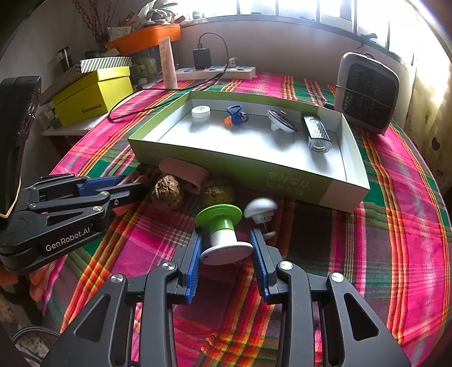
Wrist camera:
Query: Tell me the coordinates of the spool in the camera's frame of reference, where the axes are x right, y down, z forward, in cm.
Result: (-0.1, 2.8, 10.2)
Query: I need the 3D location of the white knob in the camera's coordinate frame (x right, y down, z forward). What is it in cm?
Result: (2.4, 1.3, 11.7)
